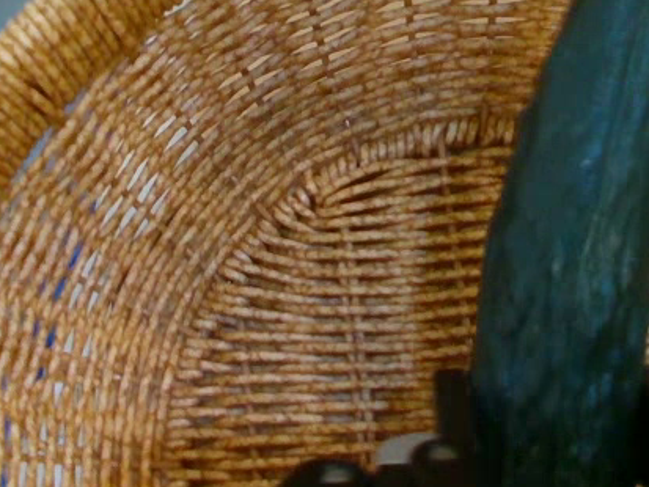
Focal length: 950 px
**Now find how far the spot at pixel (484, 384) is from the spot at pixel (393, 162). Give it in centimeters.**
10.0 cm.

**Give me the range from the camera to the spot at pixel (420, 248). Give it in centimeters.**
24.8 cm.

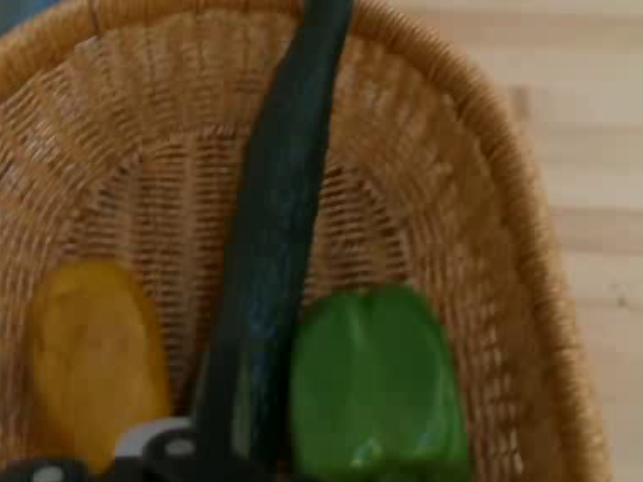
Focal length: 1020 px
**Now find how far the spot at pixel (82, 438) is from the spot at pixel (447, 58). Give it in centimeters.**
21.7 cm.

**Give me the range from the camera to the spot at pixel (447, 58). Give it in centimeters.**
44.0 cm.

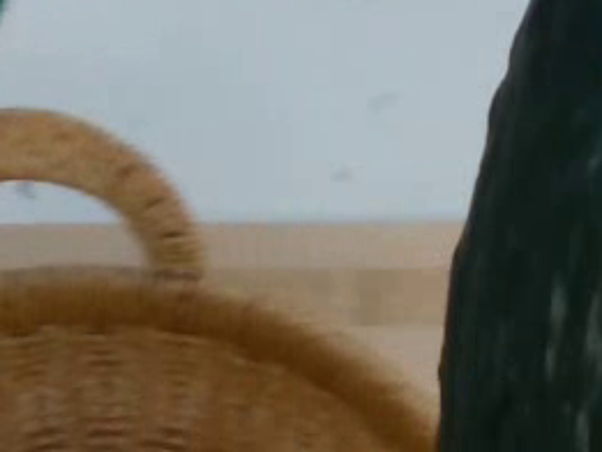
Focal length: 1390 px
**Now find how far the spot at pixel (134, 314) is from the spot at pixel (377, 1). Give it in centimeters.**
23.3 cm.

**Give me the range from the camera to the spot at pixel (167, 12). Give it in centimeters.**
59.8 cm.

